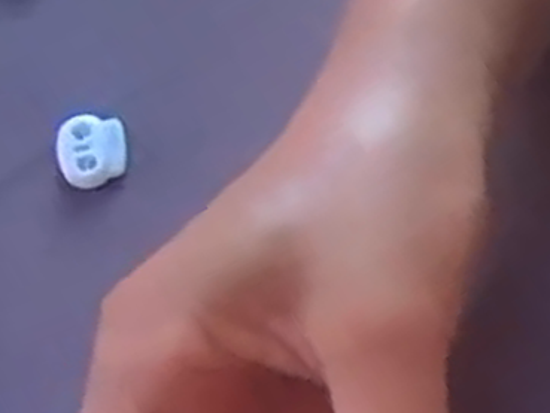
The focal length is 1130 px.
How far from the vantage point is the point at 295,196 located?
23.7cm

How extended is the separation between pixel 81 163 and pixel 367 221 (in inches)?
4.91

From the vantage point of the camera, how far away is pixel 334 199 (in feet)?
0.768

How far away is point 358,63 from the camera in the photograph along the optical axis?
0.846ft

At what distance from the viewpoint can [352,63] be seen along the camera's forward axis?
25.9cm

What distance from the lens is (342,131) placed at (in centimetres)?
24.6

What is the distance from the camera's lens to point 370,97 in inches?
9.80

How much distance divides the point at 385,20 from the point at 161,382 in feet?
0.324

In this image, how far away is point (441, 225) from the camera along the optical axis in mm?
228

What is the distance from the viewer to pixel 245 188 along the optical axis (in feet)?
0.802

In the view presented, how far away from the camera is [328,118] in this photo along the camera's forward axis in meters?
0.251

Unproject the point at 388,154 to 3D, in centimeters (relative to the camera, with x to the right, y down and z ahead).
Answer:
(2.4, -1.1, 23.9)

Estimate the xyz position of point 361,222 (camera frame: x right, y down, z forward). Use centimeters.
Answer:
(1.8, 0.3, 22.9)

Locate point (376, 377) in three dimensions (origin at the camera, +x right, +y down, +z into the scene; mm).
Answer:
(19, 32, 216)
